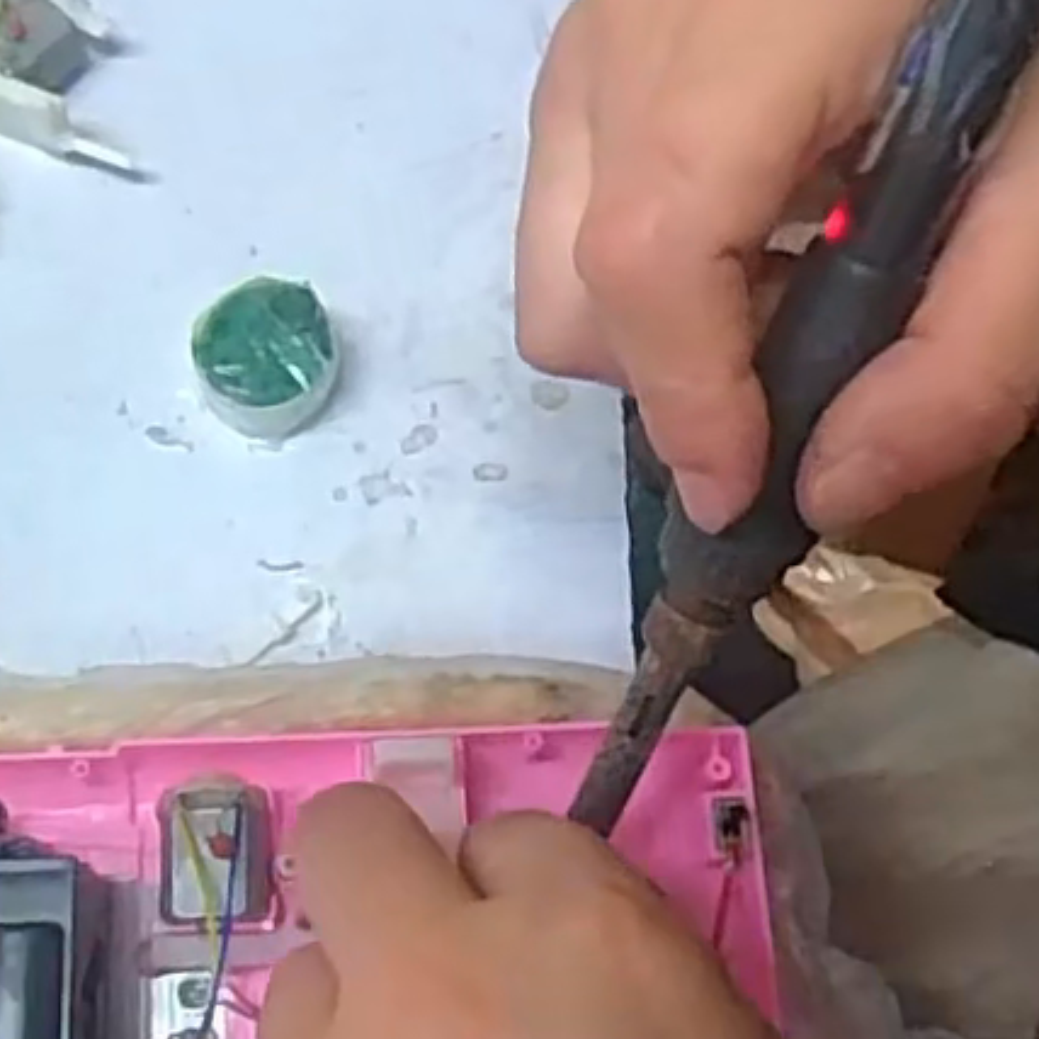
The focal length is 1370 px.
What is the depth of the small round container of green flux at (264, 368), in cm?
31.8
